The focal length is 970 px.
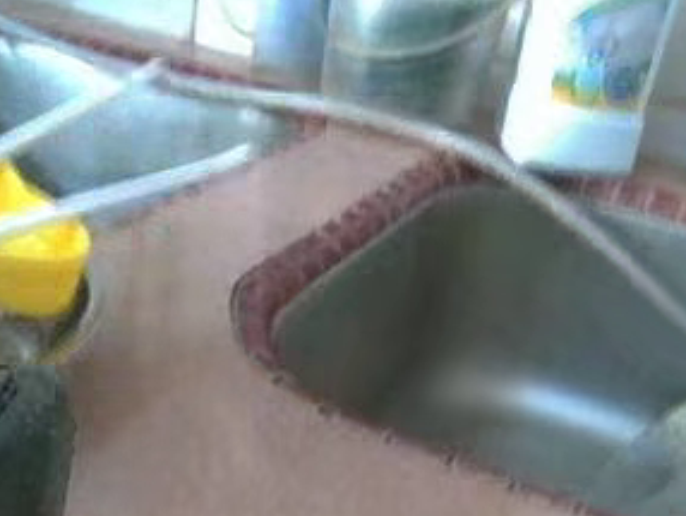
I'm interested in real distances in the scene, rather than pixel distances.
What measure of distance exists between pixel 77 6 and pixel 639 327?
49.4 cm

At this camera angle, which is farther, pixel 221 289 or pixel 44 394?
pixel 221 289

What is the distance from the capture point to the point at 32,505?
84 millimetres

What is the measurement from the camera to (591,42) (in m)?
0.531

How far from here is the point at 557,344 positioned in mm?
589

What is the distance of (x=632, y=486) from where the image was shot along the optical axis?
0.536 m

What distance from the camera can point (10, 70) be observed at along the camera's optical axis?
71.6 cm

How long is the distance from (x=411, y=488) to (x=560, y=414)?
0.364 meters

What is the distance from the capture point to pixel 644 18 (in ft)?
1.734

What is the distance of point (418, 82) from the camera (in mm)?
561

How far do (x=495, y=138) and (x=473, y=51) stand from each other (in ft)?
0.175

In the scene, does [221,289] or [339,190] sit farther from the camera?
[339,190]

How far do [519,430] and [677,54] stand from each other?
0.244 m

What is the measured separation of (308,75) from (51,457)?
0.572 meters

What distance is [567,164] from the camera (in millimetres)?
559

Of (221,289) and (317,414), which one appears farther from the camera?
(221,289)

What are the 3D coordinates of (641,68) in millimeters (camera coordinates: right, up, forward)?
(161, 101, 541)

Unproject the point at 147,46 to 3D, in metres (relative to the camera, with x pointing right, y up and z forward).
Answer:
(-0.139, 0.148, 0.704)

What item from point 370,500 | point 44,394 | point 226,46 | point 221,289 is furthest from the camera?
point 226,46

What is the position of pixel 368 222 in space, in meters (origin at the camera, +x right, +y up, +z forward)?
(0.011, 0.016, 0.465)

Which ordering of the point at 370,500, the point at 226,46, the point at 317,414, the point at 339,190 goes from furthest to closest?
the point at 226,46
the point at 339,190
the point at 317,414
the point at 370,500

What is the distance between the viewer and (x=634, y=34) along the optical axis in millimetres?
531

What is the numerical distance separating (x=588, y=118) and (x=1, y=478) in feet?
1.661
